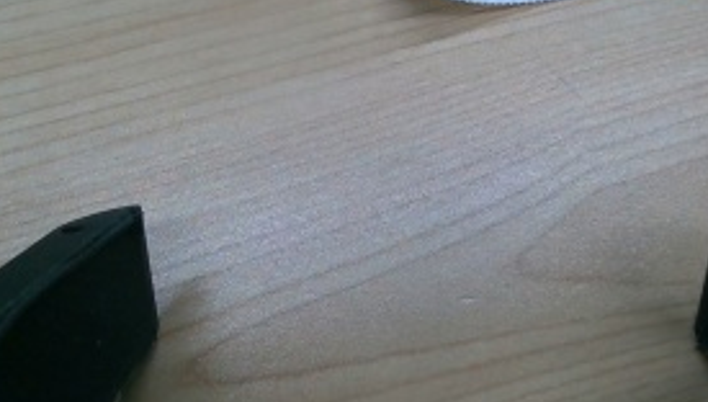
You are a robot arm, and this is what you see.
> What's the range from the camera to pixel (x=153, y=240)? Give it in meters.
Approximately 0.104 m.
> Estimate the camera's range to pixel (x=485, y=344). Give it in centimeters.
Approximately 9.4 cm.
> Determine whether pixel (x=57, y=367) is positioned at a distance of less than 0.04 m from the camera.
No.
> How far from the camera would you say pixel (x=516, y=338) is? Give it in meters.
Approximately 0.094 m.
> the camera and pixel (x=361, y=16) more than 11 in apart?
No.
